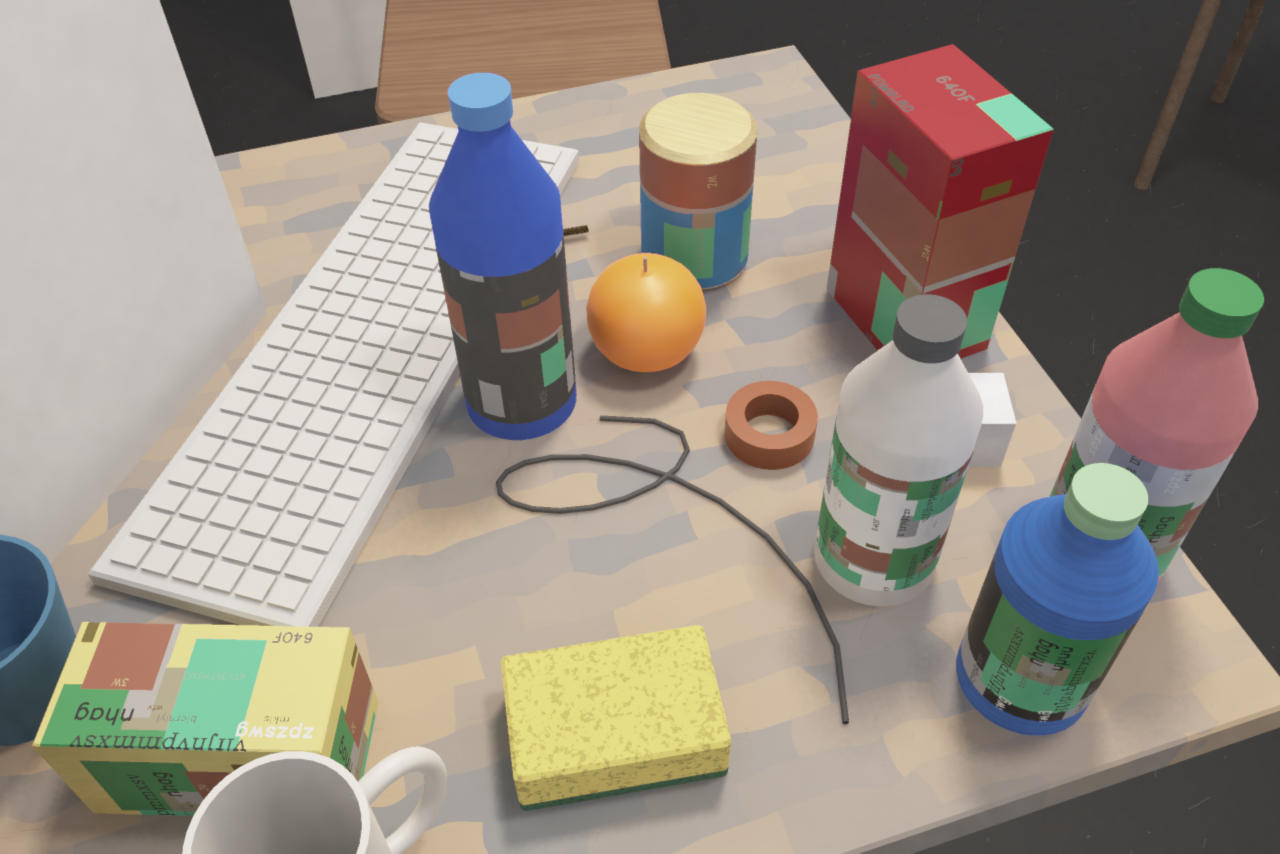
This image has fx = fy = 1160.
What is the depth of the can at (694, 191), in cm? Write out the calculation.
Actual size: about 7.1 cm
Opposite edges: (640, 191), (752, 191)
Apparent size = 752 - 640 = 112 px
Distance from the camera = focal length * actual size / apparent size = 1160 * 7.1 / 112 = 73.5 cm
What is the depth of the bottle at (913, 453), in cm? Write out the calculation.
Actual size: about 6.4 cm
Opposite edges: (834, 429), (966, 469)
Apparent size = sqrt((966 - 834)^2 + (469 - 429)^2) = 138 px
Distance from the camera = focal length * actual size / apparent size = 1160 * 6.4 / 138 = 53.8 cm
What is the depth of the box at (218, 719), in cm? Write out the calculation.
Actual size: about 14.3 cm
Opposite edges: (44, 716), (373, 723)
Apparent size = sqrt((373 - 44)^2 + (723 - 716)^2) = 329 px
Distance from the camera = focal length * actual size / apparent size = 1160 * 14.3 / 329 = 50.4 cm
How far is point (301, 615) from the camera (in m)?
0.601
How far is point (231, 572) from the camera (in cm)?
61.6
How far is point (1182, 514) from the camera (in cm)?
55.5
